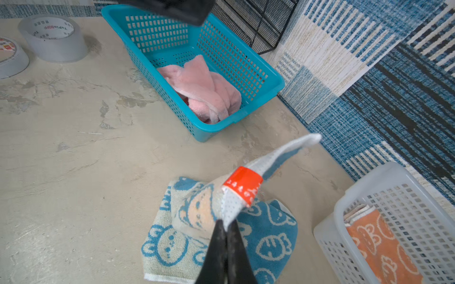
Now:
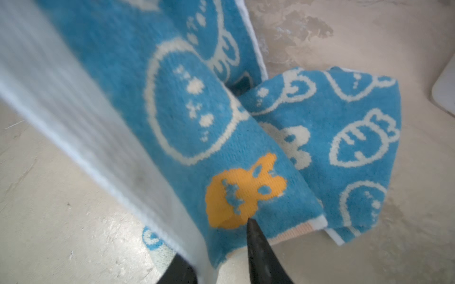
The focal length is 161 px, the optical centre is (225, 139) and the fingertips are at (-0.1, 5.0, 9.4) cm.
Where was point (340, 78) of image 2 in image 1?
[273, 212]
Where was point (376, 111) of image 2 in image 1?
[284, 235]
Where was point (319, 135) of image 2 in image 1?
[255, 234]
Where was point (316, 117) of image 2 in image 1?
[256, 224]
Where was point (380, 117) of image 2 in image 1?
[285, 239]
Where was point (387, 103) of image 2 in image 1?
[290, 233]
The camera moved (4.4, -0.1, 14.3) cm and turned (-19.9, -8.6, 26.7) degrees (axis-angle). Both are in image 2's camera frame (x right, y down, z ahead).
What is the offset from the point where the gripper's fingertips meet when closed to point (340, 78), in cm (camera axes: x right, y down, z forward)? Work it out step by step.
Match in image 1: (273, 212)
Lens distortion: small, but non-square pixels can throw off triangulation
Estimated depth ~ 12.7 cm
Right of the camera ~ 9.2 cm
Down from the camera ~ -4.6 cm
Offset = (right, down, depth) - fingertips = (9.2, -4.6, 12.7) - (-0.1, 5.0, 9.4) = (9.3, -9.6, 3.3) cm
Between the fingers? no
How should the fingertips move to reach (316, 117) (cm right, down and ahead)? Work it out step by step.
Match in image 1: (256, 224)
Lens distortion: small, but non-square pixels can throw off triangulation
Estimated depth ~ 13.2 cm
Right of the camera = (x - centre x) * depth / focal length = (316 - 225) * 13.2 / 161 = 7.5 cm
Down from the camera = (y - centre y) * depth / focal length = (117 - 139) * 13.2 / 161 = -1.8 cm
Offset = (right, down, depth) - fingertips = (7.5, -1.8, 13.2) - (-0.1, 5.0, 9.4) = (7.6, -6.8, 3.8) cm
Between the fingers? no
